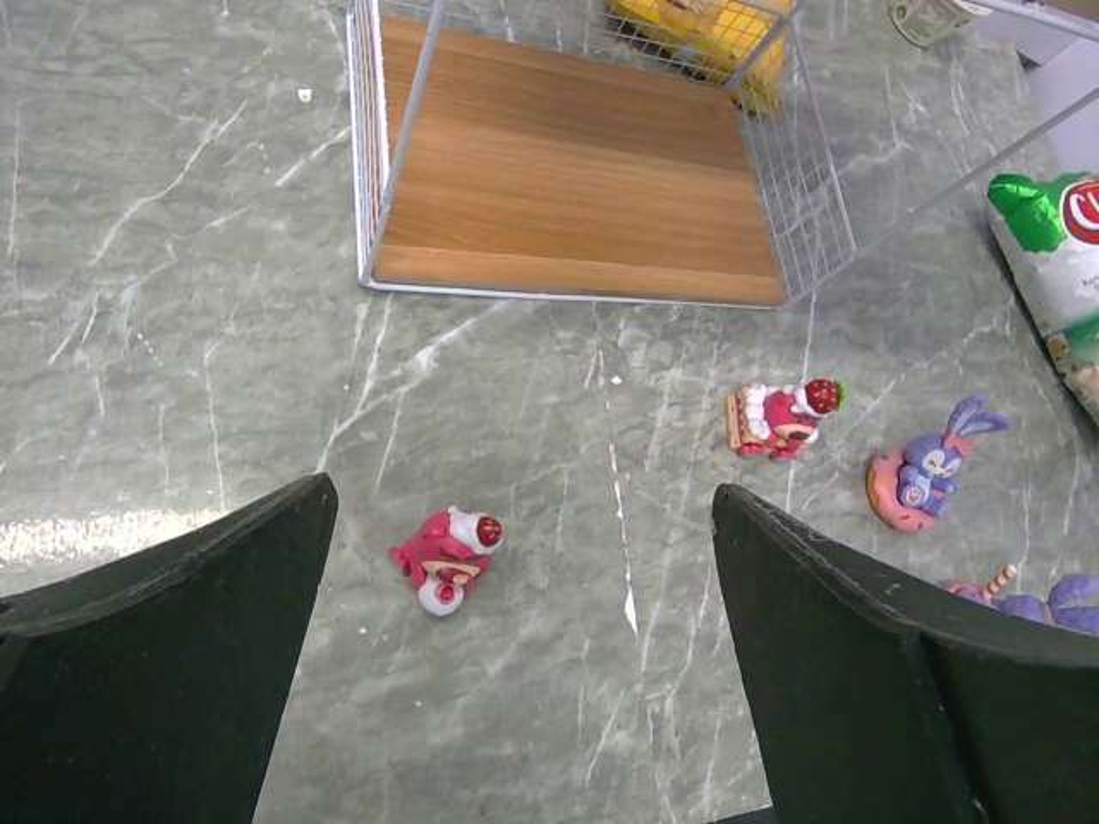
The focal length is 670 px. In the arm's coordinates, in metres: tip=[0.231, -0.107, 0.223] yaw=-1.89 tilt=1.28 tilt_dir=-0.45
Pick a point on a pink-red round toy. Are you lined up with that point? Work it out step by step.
Pink-red round toy: at (449, 553)
Spot straight below the gripper: (370, 593)
Error right in the image ≈ 0.025 m
Error up in the image ≈ 0.014 m
Image right, in the arm's axes = (cos(yaw), sin(yaw)) = (cos(-1.89), sin(-1.89)) = (-0.314, -0.949)
Image up, in the arm's axes = (-sin(yaw), cos(yaw)) = (0.949, -0.314)
Move = error right × image right + error up × image up = 0.025 × (-0.314, -0.949) + 0.014 × (0.949, -0.314) = (0.005, -0.028) m
New position = tip + move = (0.231, -0.107) + (0.005, -0.028) = (0.236, -0.135) m
Length of the move = √(0.005² + (-0.028)²) = 0.028 m
Lined up (within 0.02 m)? 0.028 ≥ 0.02, so no
